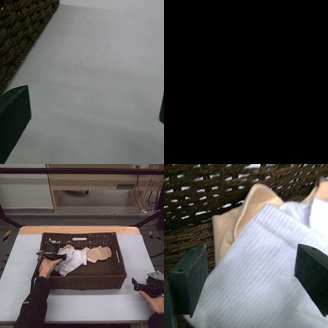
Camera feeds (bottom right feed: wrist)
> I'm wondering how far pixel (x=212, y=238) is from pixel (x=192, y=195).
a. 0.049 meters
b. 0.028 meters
a. 0.049 meters
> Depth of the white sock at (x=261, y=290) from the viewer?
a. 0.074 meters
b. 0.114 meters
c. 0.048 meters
b. 0.114 meters
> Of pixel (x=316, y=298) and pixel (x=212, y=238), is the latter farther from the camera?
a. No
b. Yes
b. Yes
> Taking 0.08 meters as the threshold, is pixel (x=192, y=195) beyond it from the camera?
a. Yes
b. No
a. Yes
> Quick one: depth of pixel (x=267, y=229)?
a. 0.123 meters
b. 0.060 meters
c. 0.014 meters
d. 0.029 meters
a. 0.123 meters
